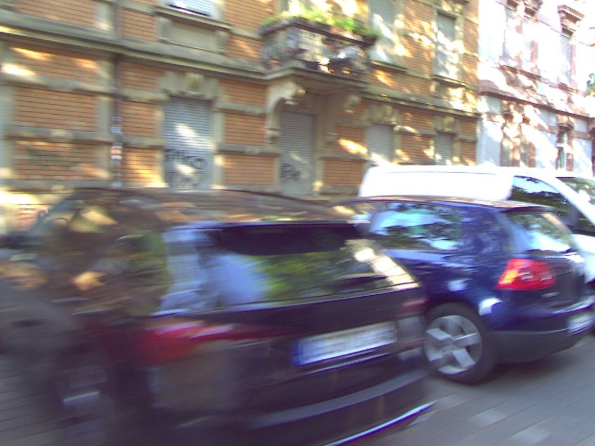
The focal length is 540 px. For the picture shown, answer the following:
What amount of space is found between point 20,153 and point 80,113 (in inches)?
46.0

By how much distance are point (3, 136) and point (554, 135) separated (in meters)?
18.6

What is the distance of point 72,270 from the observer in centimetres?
310

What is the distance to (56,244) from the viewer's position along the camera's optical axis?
3.52m

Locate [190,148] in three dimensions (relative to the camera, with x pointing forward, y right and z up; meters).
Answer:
(11.07, -2.17, 1.46)

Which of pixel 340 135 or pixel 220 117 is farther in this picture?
pixel 340 135

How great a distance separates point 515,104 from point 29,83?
14980mm

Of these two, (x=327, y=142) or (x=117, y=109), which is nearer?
(x=117, y=109)

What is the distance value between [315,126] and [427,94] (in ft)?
14.0

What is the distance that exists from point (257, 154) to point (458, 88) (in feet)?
25.3

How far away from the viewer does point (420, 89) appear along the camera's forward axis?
15248 mm

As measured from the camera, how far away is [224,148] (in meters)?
11.2

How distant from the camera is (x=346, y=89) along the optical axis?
12403 mm

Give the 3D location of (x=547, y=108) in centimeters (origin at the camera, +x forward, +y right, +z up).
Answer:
(1964, 920, 405)

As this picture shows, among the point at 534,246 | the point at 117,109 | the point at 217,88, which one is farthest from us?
the point at 217,88

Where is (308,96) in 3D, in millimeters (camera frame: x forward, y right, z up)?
(12518, 248, 2817)

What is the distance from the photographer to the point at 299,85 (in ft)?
37.1

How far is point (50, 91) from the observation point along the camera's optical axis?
357 inches

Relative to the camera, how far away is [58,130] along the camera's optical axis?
910 centimetres

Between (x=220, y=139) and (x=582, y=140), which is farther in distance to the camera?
(x=582, y=140)

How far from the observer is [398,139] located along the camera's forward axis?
14776mm

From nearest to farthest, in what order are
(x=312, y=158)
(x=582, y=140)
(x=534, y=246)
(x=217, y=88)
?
(x=534, y=246), (x=217, y=88), (x=312, y=158), (x=582, y=140)

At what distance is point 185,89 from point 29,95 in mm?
2848
